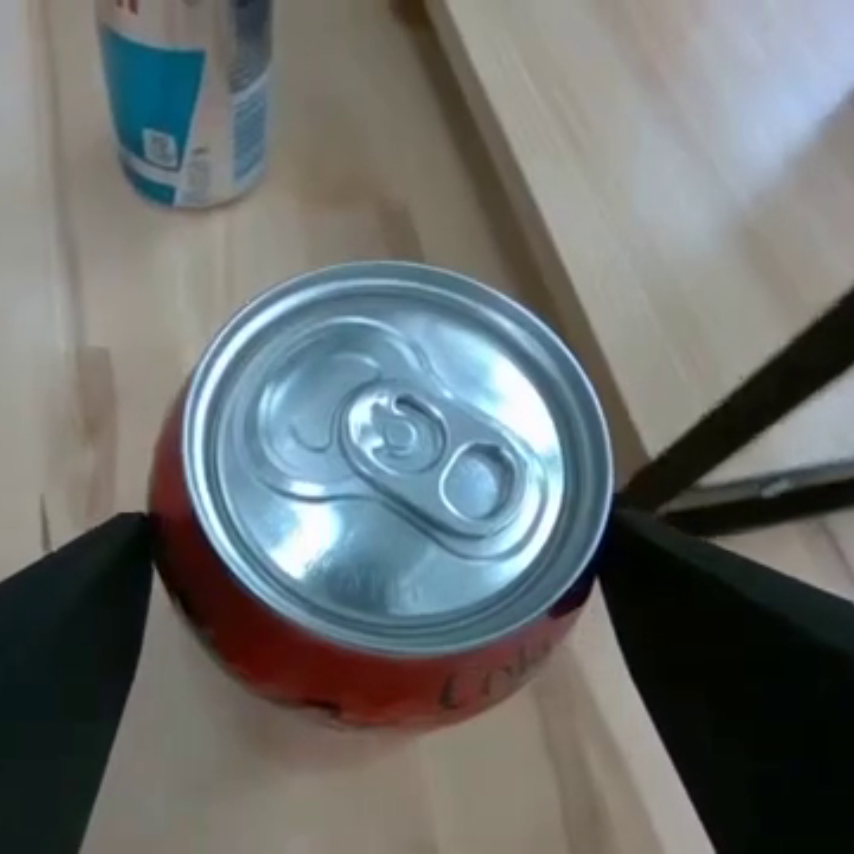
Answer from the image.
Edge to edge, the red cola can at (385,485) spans 2.2 in.
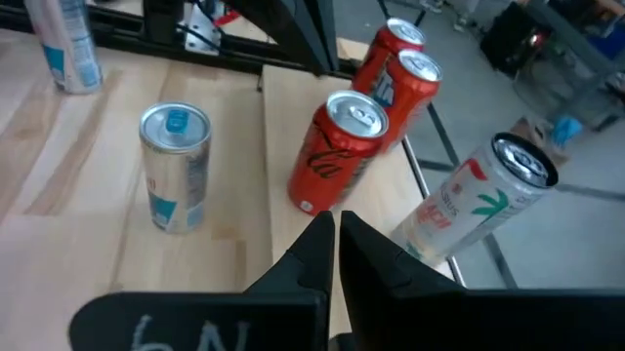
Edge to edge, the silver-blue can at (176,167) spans 1.9 in.
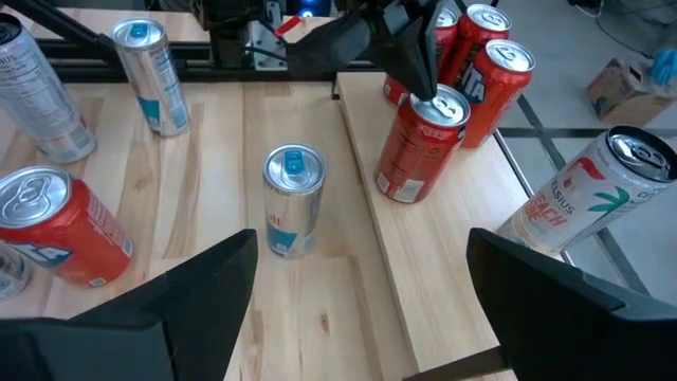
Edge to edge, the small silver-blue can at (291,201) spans 1.9 in.
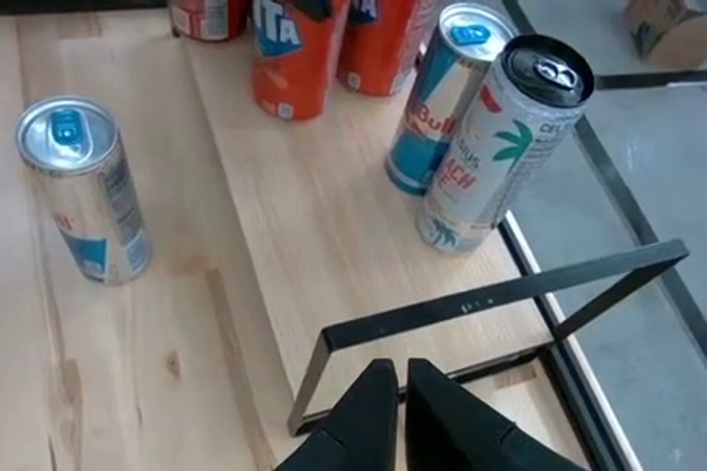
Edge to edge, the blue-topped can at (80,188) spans 2.1 in.
